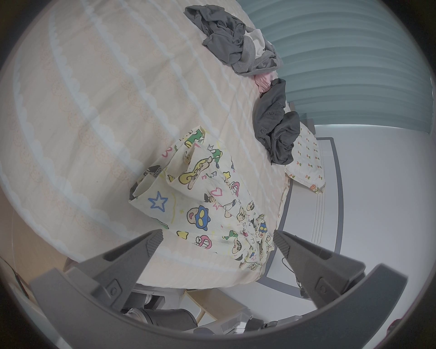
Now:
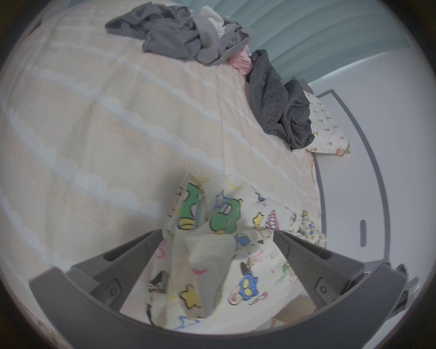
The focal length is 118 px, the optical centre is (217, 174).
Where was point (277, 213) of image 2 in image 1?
[240, 188]
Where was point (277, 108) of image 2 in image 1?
[270, 123]
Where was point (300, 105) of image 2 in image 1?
[290, 131]
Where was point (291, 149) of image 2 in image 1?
[271, 162]
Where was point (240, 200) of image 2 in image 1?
[221, 153]
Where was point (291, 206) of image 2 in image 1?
[253, 197]
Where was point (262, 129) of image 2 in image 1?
[254, 133]
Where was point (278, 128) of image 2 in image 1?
[266, 138]
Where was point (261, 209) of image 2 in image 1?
[231, 172]
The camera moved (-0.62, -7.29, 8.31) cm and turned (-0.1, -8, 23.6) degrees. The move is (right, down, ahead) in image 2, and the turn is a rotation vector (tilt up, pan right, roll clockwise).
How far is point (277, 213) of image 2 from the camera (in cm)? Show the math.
Same point in image 1: (240, 188)
Lens distortion: too large to triangulate
Estimated depth: about 20.2 cm
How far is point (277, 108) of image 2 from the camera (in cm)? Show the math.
Same point in image 1: (270, 123)
Lens distortion: too large to triangulate
Estimated depth: about 24.1 cm
